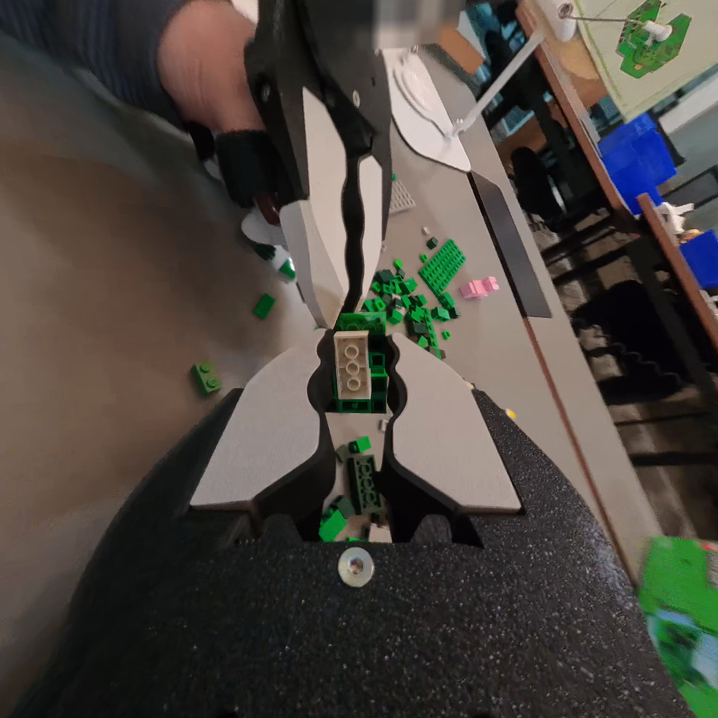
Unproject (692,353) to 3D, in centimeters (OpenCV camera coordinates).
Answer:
(126.3, -2.2, 114.1)

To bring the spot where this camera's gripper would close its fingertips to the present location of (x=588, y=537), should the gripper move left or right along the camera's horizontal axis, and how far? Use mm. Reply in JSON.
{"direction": "right", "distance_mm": 43}

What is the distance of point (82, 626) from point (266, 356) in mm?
141

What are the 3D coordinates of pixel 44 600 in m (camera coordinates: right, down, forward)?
(-0.108, 0.083, 0.103)

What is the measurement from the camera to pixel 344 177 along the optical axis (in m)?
0.135

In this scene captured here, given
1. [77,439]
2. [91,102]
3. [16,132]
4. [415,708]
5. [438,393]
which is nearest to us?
[415,708]

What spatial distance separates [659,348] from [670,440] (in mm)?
2662

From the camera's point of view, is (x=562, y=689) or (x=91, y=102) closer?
(x=562, y=689)

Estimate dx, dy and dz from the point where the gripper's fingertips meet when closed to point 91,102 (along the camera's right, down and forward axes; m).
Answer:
(-0.148, -0.132, 0.023)

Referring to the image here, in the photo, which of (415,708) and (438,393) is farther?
(438,393)

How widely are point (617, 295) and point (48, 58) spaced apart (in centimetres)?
192.8

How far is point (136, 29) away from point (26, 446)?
0.567 ft

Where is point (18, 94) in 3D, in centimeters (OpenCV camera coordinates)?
(-16.6, -12.9, 14.7)

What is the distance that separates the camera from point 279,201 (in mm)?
121

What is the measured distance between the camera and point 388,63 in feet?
1.361

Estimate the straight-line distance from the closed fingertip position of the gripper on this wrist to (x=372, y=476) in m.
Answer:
0.094

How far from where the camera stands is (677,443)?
296.7 cm

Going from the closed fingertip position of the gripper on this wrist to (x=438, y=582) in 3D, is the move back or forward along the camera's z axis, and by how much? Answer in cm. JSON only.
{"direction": "back", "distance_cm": 9.6}

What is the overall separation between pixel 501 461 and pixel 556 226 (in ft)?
7.249

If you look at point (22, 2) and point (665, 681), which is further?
point (22, 2)

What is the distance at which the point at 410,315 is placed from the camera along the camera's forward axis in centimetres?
26.2

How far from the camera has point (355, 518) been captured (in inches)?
7.04

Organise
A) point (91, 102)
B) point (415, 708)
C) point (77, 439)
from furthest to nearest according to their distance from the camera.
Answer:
1. point (91, 102)
2. point (77, 439)
3. point (415, 708)

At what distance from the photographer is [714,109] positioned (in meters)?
2.477

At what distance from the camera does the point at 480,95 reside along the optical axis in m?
1.731

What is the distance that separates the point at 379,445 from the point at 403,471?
5.58 inches

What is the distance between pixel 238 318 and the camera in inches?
6.97
